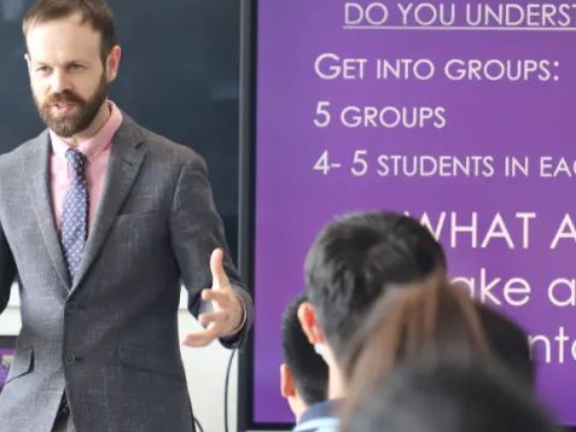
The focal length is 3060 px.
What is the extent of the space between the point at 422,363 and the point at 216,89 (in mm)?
8232

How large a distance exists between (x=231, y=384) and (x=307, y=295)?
18.6 feet

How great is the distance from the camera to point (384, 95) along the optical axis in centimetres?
895

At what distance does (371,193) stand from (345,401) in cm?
707

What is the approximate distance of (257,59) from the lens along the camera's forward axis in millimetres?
8902

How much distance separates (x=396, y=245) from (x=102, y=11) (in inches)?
86.0

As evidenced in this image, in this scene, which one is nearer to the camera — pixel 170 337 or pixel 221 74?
pixel 170 337

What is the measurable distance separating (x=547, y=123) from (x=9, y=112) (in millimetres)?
1760

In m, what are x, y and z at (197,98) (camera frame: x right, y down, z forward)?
(-0.28, -0.37, 9.58)

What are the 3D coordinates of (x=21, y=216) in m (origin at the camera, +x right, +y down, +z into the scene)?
(-0.54, 0.00, 6.20)

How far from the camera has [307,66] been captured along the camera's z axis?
8941 mm

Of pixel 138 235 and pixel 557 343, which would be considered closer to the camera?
pixel 138 235

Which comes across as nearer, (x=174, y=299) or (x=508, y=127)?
(x=174, y=299)

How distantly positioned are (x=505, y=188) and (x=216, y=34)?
117cm

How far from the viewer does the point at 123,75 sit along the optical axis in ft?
31.4

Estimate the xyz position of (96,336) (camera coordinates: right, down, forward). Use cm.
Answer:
(-37, 23, 597)

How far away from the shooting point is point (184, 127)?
9.57 m

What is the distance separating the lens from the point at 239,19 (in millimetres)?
9562

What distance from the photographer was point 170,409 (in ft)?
19.9

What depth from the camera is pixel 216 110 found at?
9588 millimetres

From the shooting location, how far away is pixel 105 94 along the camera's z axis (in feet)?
20.2
